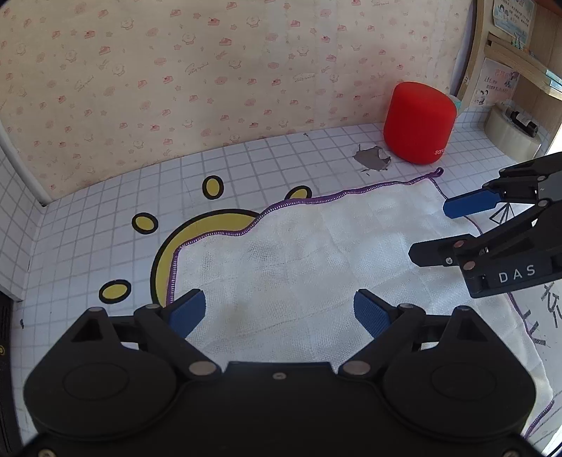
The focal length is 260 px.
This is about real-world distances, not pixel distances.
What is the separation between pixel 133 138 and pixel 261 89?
0.479ft

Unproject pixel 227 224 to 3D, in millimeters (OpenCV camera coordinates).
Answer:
(-43, -5, 217)

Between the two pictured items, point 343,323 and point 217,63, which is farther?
point 217,63

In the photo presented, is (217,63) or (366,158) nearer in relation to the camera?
(217,63)

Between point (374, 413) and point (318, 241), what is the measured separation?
166mm

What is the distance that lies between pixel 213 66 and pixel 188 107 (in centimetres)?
5.0

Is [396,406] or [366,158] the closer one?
[396,406]

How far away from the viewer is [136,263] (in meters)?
0.19

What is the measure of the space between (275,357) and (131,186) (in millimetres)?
225

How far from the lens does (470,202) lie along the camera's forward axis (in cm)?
17.5

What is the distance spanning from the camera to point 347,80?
0.25 metres

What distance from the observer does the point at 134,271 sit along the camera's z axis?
19.0 centimetres

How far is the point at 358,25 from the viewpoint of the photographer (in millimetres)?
195

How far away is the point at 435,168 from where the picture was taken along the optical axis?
0.26 m

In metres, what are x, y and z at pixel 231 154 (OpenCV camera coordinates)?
(-0.052, -0.083, 0.274)

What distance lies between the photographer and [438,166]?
0.865 feet

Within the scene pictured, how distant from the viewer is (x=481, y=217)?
21.8 centimetres
